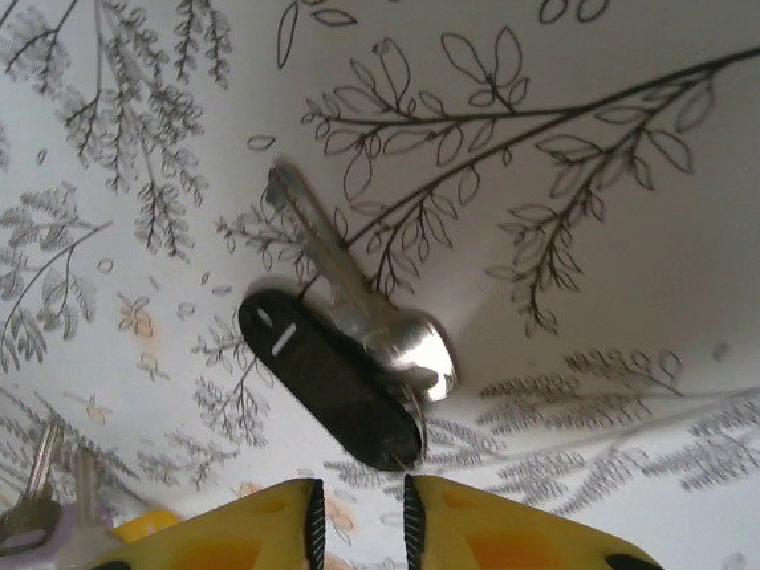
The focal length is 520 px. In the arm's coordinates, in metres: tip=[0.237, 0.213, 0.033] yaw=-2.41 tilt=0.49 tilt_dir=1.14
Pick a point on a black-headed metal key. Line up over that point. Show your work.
Black-headed metal key: pixel (328, 375)
Spot straight below the gripper: (403, 425)
Offset right in the image ≈ -0.017 m
Offset up in the image ≈ 0.008 m
Image right, in the arm's axes = (cos(yaw), sin(yaw)) = (cos(-2.41), sin(-2.41)) = (-0.744, -0.668)
Image up, in the arm's axes = (-sin(yaw), cos(yaw)) = (0.668, -0.744)
Move = offset right × image right + offset up × image up = -0.017 × (-0.744, -0.668) + 0.008 × (0.668, -0.744) = (0.018, 0.005) m
New position = tip + move = (0.237, 0.213) + (0.018, 0.005) = (0.255, 0.218) m
Distance to move = √(0.018² + 0.005²) = 0.019 m
Lined up before moving (within 0.02 m)? 0.019 < 0.02, so yes
